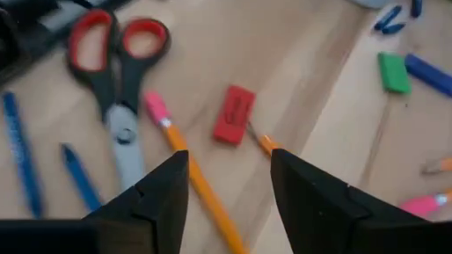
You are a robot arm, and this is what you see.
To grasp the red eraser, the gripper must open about 20 millimeters.
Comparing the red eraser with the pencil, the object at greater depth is the red eraser.
